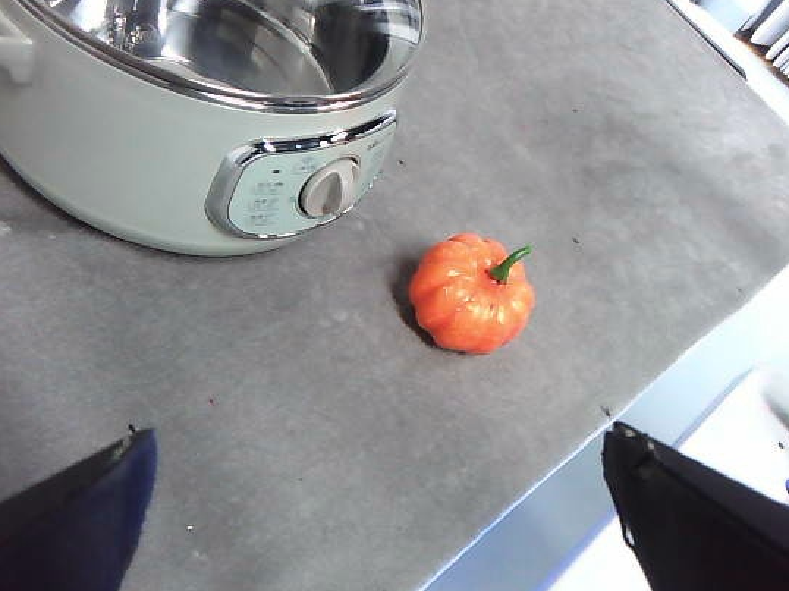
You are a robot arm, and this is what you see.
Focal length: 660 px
Question: Ranking the lid near (257, 34) and the pot near (201, 107) by distance from the camera, which comes out farther?
Answer: the lid

Question: From this photo, how wide is the orange pumpkin near (471, 294)? No need to be exact. Say it as you would aloud.
Answer: eight centimetres

Question: Kindly provide the distance between the lid near (257, 34) and the pot near (201, 107). No need to be exact. Say it as you would aloud.
Answer: twenty-one centimetres

Question: For this image, determine the depth of the orange pumpkin near (471, 294). No need to be exact. Say it as you would aloud.
Answer: forty-three centimetres

